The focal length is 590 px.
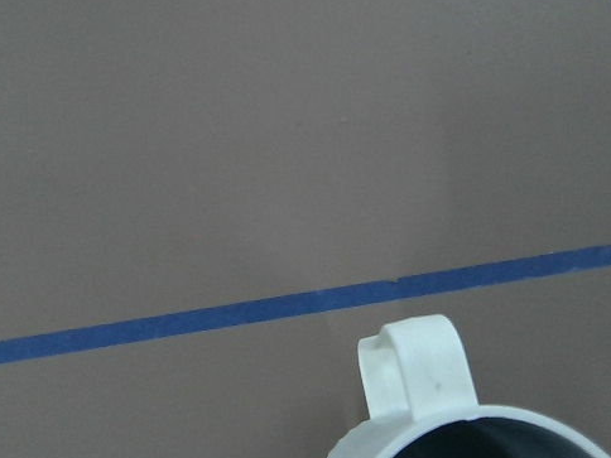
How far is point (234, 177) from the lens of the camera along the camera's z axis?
0.27 meters

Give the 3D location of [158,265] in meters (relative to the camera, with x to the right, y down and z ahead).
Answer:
(-0.066, 0.016, 0.261)

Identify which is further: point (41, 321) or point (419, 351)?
point (41, 321)

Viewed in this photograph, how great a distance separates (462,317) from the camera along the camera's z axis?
0.877 feet

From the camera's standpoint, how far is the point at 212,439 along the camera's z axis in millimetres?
255

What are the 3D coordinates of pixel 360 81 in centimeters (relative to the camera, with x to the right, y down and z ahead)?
(2.5, -6.9, 27.6)

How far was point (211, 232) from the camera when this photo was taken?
26.4 cm

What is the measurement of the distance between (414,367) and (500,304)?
11.8 centimetres

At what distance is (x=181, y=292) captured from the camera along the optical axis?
0.855 ft

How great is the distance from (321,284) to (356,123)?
7.7 centimetres

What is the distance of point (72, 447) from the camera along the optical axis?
0.25 m

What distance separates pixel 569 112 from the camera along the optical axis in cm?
28.1

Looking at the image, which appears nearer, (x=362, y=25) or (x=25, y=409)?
(x=25, y=409)

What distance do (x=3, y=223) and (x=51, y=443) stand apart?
9.9 cm

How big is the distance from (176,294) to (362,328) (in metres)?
0.09

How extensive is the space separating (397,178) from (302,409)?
0.11m

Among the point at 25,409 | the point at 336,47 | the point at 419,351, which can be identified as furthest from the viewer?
the point at 336,47

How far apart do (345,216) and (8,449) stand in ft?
0.59

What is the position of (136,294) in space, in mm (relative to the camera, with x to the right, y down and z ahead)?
(-75, 29, 259)

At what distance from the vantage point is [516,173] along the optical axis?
276mm

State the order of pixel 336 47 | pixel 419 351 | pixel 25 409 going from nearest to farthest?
pixel 419 351 → pixel 25 409 → pixel 336 47

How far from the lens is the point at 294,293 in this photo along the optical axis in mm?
264

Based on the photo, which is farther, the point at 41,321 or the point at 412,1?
the point at 412,1
